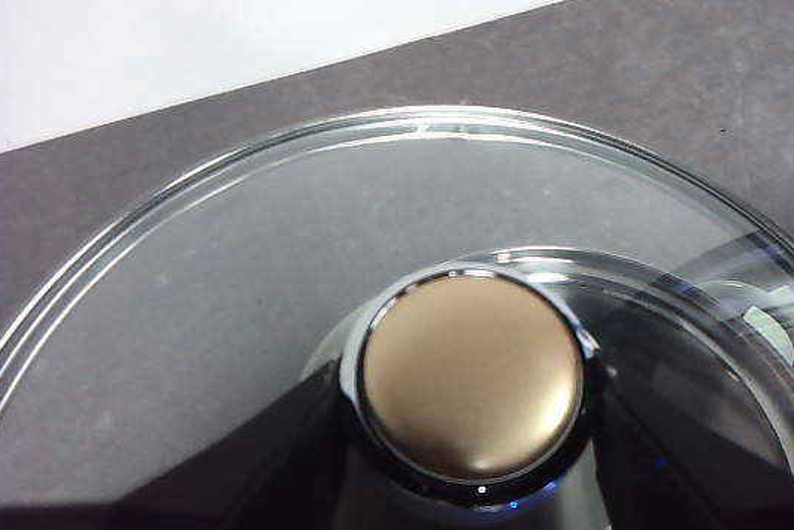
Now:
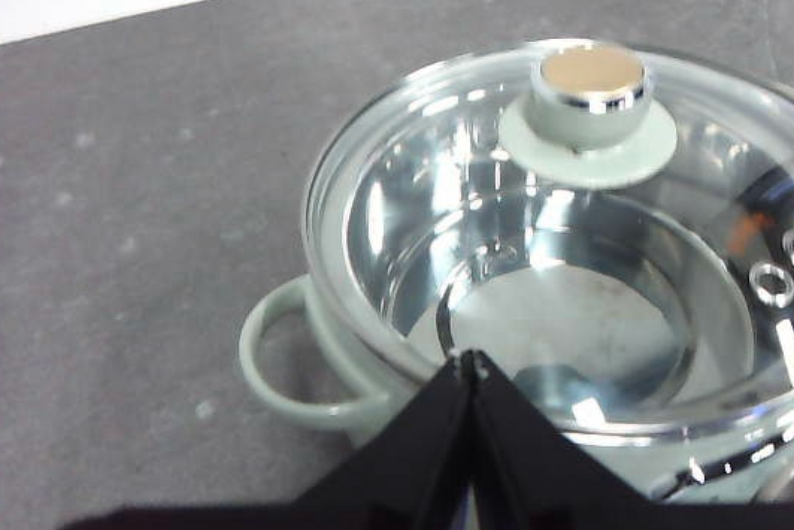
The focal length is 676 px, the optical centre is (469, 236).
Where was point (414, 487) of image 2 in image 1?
on the gripper
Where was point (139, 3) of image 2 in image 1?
[107, 115]
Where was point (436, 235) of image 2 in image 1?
hidden
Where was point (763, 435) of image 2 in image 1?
out of view
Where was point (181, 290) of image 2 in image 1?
hidden
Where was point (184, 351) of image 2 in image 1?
out of view
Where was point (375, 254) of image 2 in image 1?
hidden
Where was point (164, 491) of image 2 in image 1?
out of view
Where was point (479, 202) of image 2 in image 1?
hidden
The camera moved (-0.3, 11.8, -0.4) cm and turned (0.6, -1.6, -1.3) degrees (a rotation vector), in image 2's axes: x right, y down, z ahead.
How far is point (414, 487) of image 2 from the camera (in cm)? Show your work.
Same point in image 1: it moves with the camera, so can't triangulate
Estimated depth ≈ 8.2 cm
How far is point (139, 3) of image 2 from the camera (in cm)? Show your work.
Same point in image 1: (107, 115)
Lens distortion: small
Without the rotation = (107, 115) rotated by (-0.6, 1.6, 1.3) degrees = (134, 116)
Parallax in y = 116 - 3 = 113 px
Pixels from centre = 116 - 236 = -120 px
Depth = (focal length × move down - pixels from centre × move ahead) / parallax = (676 × 11.8 - (-120) × (-0.4)) / 113 = (7976.8 - 48) / 113 = 7928.8 / 113 = 70.2 cm
